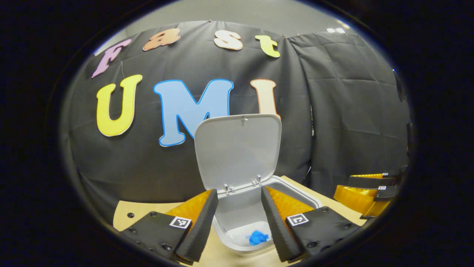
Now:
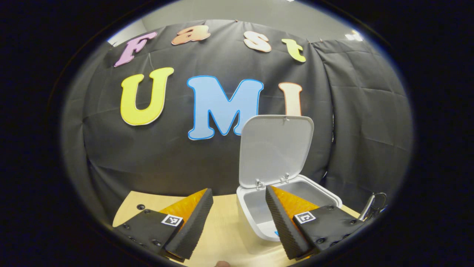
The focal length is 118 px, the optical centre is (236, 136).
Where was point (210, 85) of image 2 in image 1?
[177, 89]
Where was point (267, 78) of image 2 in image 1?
[237, 76]
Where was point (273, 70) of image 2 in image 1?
[244, 68]
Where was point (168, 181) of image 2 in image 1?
[149, 190]
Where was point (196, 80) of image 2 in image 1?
[162, 85]
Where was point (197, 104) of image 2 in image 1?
[165, 110]
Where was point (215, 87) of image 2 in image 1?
[182, 90]
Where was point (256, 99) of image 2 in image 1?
[226, 99]
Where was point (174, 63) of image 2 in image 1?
[143, 70]
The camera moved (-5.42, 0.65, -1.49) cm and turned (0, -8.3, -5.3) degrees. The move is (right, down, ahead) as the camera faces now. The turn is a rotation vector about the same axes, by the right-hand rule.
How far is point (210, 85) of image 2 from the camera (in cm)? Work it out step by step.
Same point in image 1: (177, 89)
Lens distortion: too large to triangulate
Depth by eye: about 51.7 cm
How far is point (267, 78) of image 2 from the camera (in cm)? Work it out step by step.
Same point in image 1: (237, 76)
Lens distortion: too large to triangulate
Depth by eye: about 59.1 cm
